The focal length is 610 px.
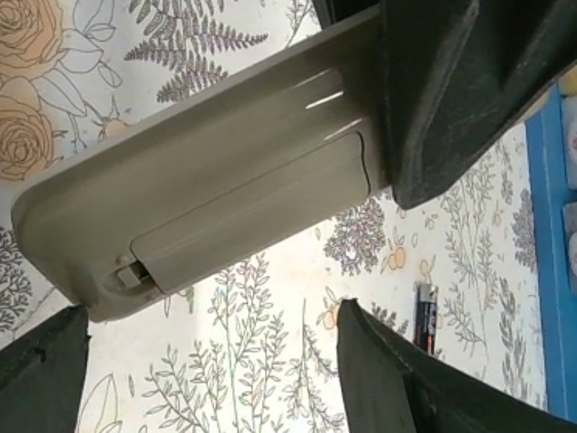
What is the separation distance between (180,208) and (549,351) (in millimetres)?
402

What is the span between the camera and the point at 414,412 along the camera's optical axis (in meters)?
0.093

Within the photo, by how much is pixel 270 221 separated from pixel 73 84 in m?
0.106

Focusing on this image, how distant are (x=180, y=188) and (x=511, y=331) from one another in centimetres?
35.2

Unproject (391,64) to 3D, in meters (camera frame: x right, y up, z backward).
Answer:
(0.019, 0.028, -0.116)

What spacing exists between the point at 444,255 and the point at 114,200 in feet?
0.910

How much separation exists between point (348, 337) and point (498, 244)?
308 mm

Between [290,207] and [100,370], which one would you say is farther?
[100,370]

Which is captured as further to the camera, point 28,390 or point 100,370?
point 100,370

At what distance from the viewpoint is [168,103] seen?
0.234 metres

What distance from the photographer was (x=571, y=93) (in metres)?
0.478

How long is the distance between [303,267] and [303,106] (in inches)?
6.32

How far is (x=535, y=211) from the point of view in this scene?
0.463 m

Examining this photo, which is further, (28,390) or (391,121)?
(391,121)

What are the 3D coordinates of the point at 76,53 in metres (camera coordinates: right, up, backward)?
(-0.074, 0.057, -0.207)

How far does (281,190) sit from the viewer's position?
0.135 metres

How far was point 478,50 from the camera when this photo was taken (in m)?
0.117

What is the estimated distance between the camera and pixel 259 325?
10.16 inches

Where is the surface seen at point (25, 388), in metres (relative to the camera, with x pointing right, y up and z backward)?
(-0.043, -0.028, -0.095)

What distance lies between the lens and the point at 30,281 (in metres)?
0.187

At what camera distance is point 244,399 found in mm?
248

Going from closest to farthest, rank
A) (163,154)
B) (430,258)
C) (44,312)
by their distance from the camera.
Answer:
1. (163,154)
2. (44,312)
3. (430,258)

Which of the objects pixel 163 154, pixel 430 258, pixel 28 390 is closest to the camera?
pixel 28 390
